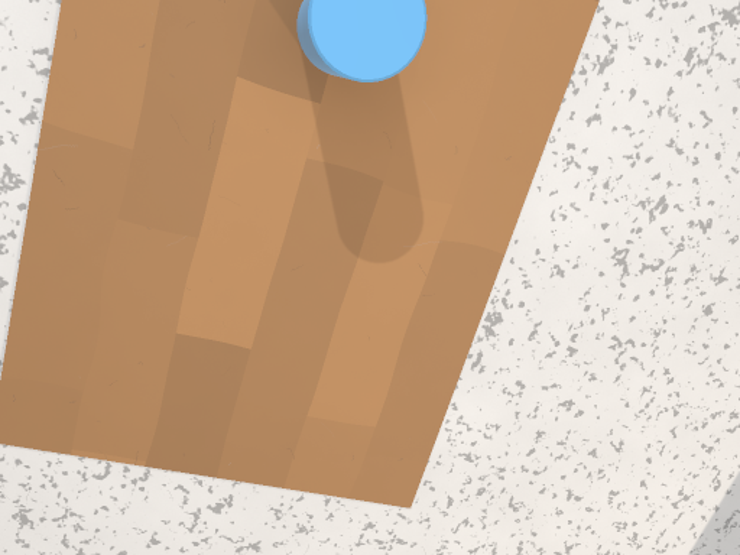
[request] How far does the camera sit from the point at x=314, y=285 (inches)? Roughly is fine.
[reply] 13
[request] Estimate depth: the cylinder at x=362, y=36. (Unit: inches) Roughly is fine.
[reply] 9
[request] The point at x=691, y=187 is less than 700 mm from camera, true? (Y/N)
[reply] Y
